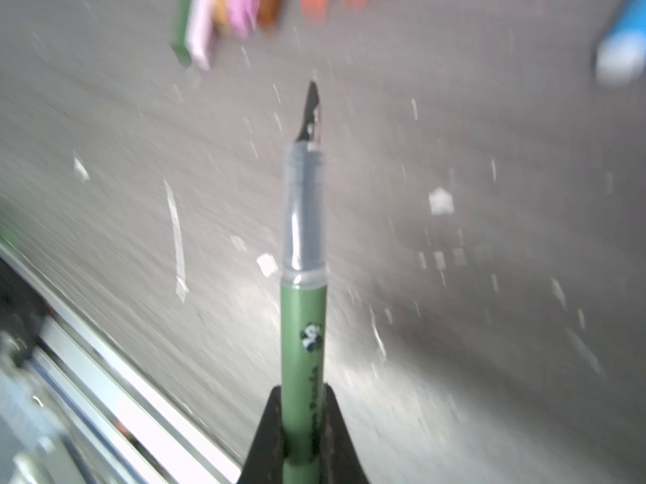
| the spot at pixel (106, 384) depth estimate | 20.2cm |
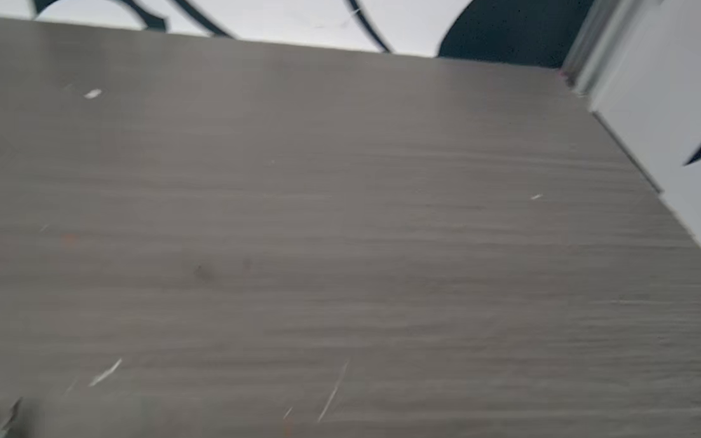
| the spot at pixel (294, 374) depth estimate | 17.5cm |
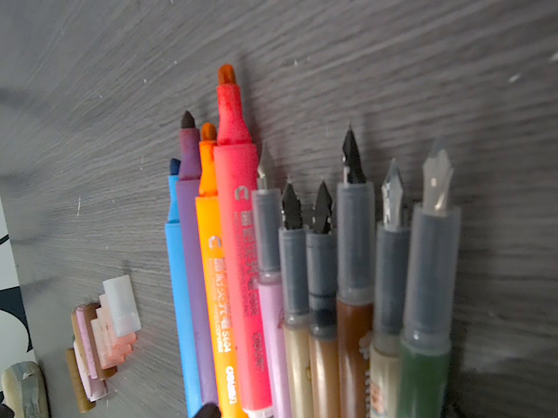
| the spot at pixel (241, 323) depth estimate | 13.1cm |
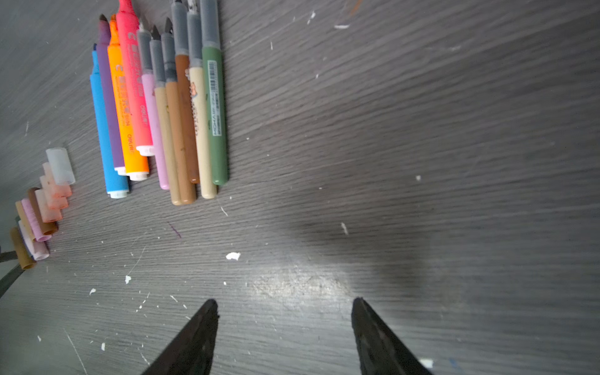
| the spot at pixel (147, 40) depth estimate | 14.6cm |
